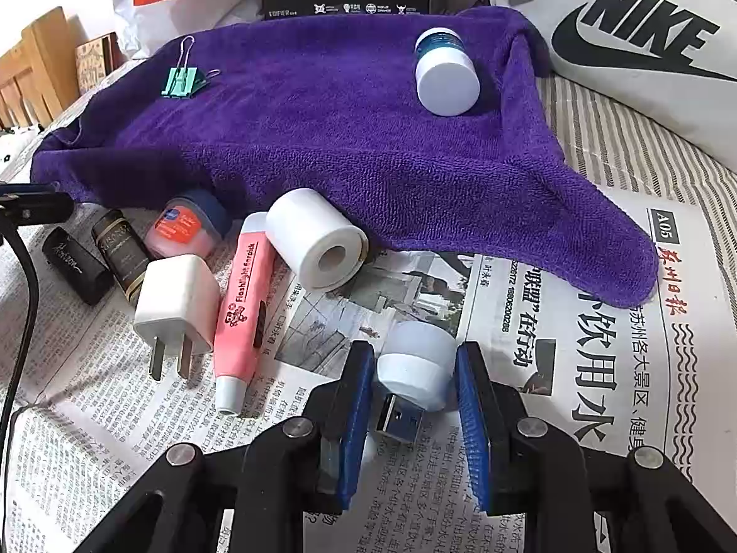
**Hauling the white plug adapter over to the white tape roll, which side of the white plug adapter is the leading side, right or left?**
right

**Suppose a robot labels objects in order along a horizontal pass, and the white tape roll gets an earlier label than the white plug adapter. Did it start at the right or left?**
right

**Which border of the frame, left or right, lies furthest from the Vaseline jar?**
right

**Hooking the Vaseline jar and towing it leftward across the picture would take it which way, toward the centre or away from the centre?**
away from the centre

